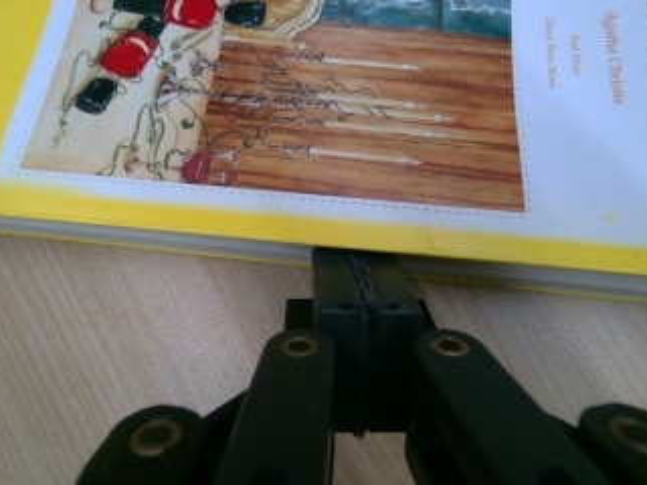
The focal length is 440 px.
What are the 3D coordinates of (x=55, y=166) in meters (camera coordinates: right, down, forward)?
(-0.060, -0.017, 0.096)

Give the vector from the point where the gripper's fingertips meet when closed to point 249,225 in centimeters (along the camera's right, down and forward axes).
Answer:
(-2.2, -1.2, -1.9)

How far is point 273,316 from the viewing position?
112 millimetres

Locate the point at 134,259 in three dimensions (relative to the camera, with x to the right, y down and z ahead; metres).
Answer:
(-0.050, 0.005, 0.116)

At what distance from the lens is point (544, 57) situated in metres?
0.108

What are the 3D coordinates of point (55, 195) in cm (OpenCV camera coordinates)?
(-6.6, -1.2, 10.6)

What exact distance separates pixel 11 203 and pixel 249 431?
0.296 ft

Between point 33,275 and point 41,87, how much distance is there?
0.158 ft

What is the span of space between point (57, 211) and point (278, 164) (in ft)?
0.204

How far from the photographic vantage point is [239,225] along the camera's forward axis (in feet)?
0.307

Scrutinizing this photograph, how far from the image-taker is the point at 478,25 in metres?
0.112

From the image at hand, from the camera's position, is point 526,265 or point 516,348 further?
point 516,348

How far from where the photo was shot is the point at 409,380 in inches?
2.97

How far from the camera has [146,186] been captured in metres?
0.095

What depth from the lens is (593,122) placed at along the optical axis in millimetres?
102

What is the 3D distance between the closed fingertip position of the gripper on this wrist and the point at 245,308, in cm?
2.8

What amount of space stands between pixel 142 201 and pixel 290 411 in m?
0.062

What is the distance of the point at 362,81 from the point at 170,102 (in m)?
0.046

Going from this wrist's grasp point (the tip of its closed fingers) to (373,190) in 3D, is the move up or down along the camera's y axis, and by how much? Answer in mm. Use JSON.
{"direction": "up", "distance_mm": 20}

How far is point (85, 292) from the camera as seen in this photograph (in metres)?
0.113

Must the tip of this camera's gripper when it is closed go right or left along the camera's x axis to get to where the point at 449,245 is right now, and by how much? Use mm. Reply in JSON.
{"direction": "right", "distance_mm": 21}

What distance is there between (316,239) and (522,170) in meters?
0.048

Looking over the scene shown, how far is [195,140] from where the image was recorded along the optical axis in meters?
0.099
